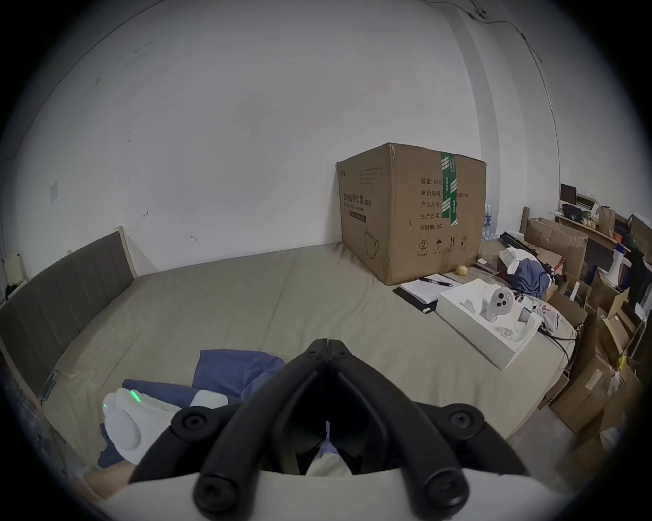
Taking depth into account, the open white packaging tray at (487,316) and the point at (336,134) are 1148 millimeters apart.
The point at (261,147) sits 932 millimeters from the camera.
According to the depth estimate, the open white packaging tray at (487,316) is 360 millimeters from the camera.
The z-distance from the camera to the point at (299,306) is 599 millimeters.
